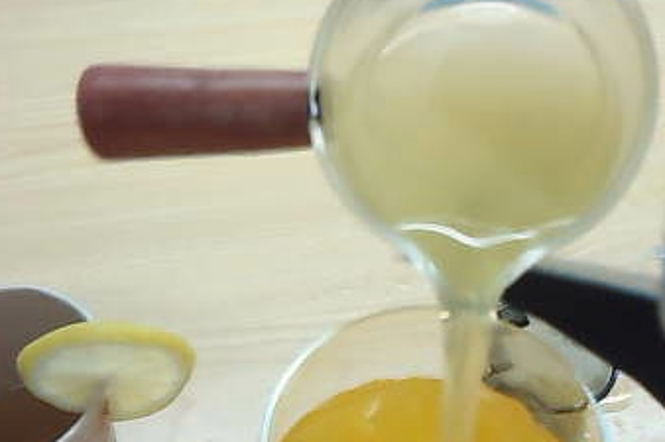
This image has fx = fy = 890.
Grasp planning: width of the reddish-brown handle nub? Roughly 1.6 centimeters.
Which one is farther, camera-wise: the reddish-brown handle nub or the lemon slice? The lemon slice lies farther out.
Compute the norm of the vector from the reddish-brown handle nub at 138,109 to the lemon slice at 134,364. About 13.6 centimeters, straight-line.
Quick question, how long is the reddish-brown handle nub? 4.4 centimeters, roughly.
